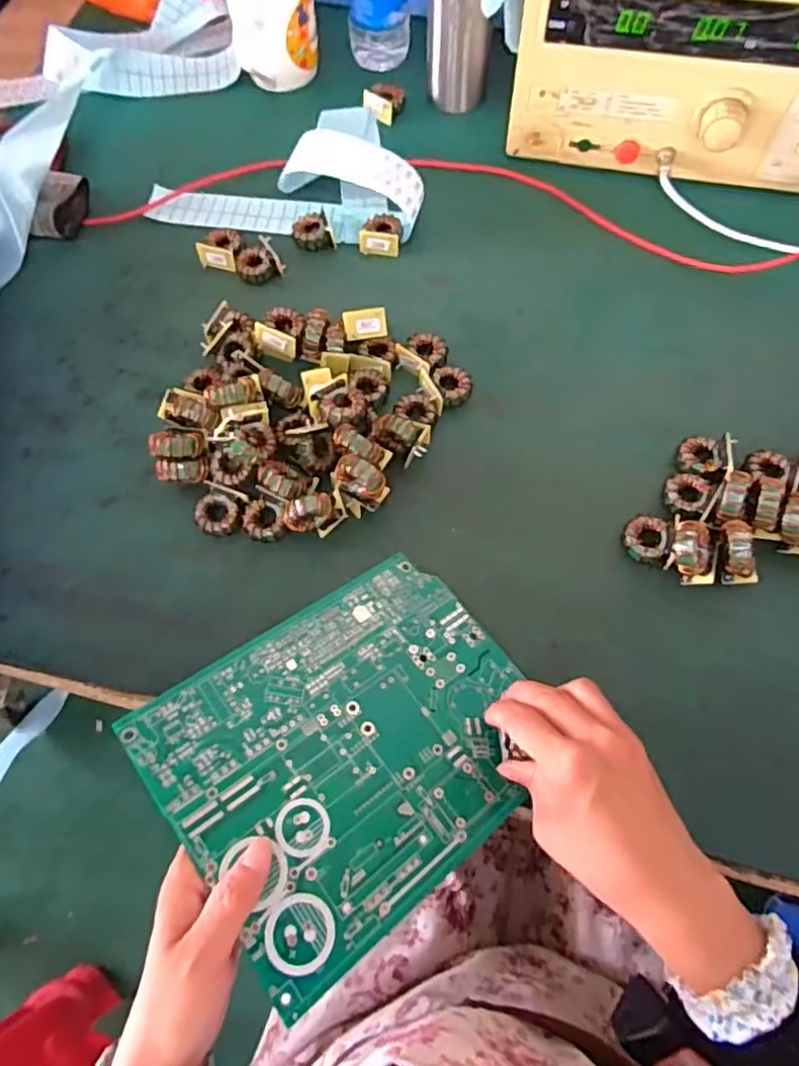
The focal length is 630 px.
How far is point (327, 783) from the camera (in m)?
0.381
